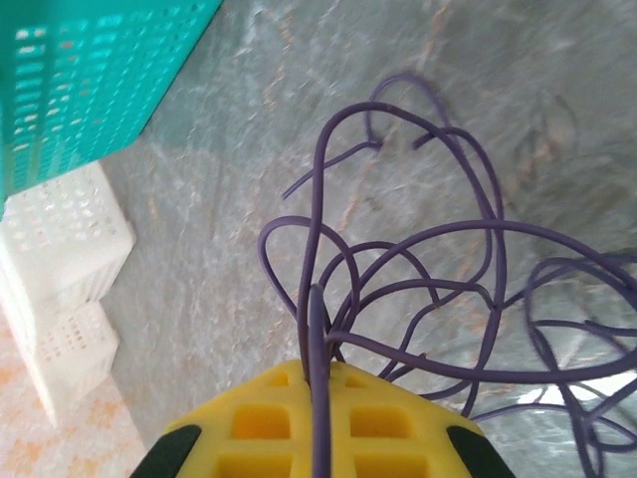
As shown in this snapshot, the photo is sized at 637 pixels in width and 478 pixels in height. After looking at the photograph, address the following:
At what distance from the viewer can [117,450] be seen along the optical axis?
710 millimetres

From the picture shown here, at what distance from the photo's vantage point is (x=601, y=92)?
0.318 feet

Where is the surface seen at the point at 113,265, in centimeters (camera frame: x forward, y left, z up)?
(38.6, 20.8, -3.0)

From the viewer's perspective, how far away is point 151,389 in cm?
52.8

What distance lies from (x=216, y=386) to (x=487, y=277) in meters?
0.289

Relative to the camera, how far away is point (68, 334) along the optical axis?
51.7cm

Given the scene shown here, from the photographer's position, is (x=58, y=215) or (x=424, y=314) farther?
(x=58, y=215)

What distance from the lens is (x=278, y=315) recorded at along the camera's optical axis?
0.237 metres

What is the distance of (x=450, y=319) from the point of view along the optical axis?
149 mm

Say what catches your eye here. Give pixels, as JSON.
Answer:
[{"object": "purple cables", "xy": [418, 249]}]

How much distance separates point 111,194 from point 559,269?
15.16 inches

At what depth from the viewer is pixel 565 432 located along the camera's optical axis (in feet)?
0.424

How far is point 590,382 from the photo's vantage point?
119 millimetres

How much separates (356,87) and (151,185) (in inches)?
9.01

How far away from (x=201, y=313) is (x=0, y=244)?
15.3cm

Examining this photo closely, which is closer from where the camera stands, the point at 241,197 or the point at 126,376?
the point at 241,197

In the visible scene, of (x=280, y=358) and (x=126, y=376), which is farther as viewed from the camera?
(x=126, y=376)

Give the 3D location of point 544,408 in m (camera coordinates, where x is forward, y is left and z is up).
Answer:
(0.132, -0.076, -0.059)
